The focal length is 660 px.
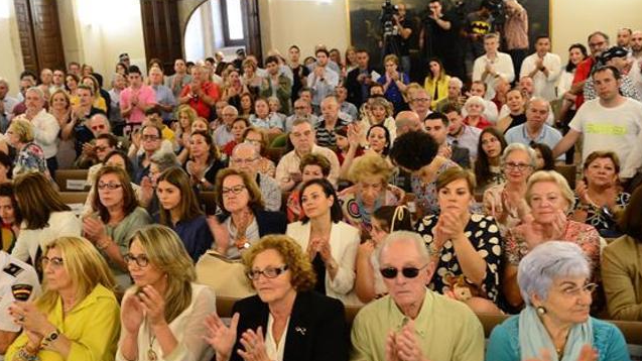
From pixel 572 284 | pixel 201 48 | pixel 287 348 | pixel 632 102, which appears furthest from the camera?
pixel 201 48

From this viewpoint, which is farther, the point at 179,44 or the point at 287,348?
the point at 179,44

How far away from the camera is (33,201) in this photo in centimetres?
406

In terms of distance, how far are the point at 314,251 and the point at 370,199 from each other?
886 millimetres

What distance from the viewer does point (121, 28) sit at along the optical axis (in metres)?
13.7

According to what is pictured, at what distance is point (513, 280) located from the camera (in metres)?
3.34

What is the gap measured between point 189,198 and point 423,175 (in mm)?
1608

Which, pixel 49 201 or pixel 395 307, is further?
pixel 49 201

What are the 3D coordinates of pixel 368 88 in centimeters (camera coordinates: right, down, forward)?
(71, -140, 1006)

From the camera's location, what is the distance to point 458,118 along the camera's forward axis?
19.9 feet

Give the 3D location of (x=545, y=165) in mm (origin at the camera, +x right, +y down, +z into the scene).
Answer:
(1547, -100, 4655)

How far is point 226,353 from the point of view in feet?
8.56

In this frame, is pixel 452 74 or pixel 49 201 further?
pixel 452 74

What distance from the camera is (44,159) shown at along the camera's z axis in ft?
19.3

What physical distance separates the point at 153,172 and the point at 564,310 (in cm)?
376

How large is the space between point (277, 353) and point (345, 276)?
2.64 ft

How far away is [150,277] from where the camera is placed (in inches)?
113

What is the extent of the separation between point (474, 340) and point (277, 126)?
5.62 metres

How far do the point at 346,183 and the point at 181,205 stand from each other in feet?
5.45

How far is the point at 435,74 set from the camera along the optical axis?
8.67m

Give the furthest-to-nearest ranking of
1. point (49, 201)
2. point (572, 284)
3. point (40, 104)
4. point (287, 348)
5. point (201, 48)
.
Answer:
point (201, 48)
point (40, 104)
point (49, 201)
point (287, 348)
point (572, 284)

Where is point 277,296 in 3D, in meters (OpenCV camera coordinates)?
(-0.18, 0.47, 2.67)

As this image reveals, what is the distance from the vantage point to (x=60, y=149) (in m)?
7.13
